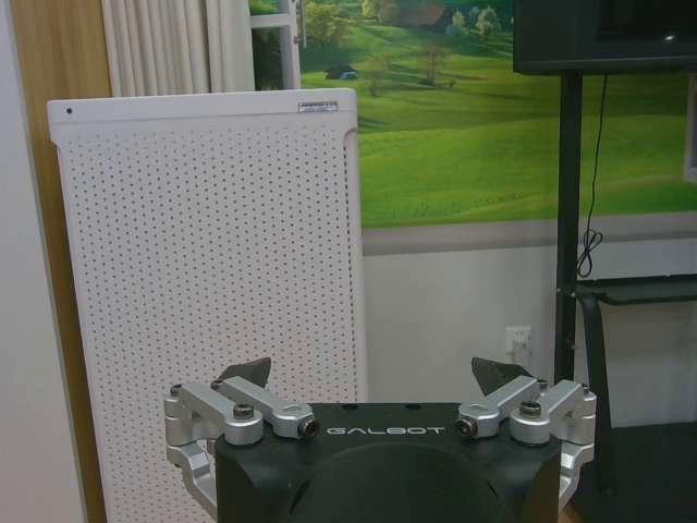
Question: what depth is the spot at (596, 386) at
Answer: 110.1cm

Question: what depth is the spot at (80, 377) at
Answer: 90.1cm

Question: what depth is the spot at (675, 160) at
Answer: 131.4cm

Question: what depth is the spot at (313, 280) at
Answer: 81.9cm

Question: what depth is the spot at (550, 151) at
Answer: 130.5cm

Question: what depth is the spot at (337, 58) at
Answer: 125.2cm

